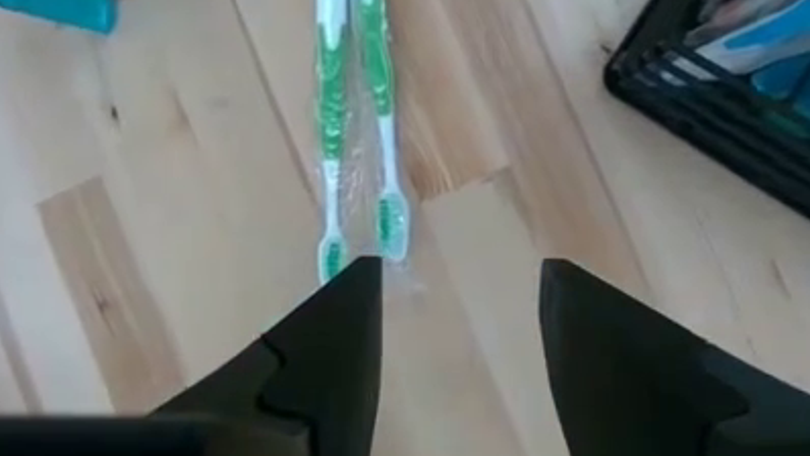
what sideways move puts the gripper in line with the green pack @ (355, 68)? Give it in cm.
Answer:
left 3.1
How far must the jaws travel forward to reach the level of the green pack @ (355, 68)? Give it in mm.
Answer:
203
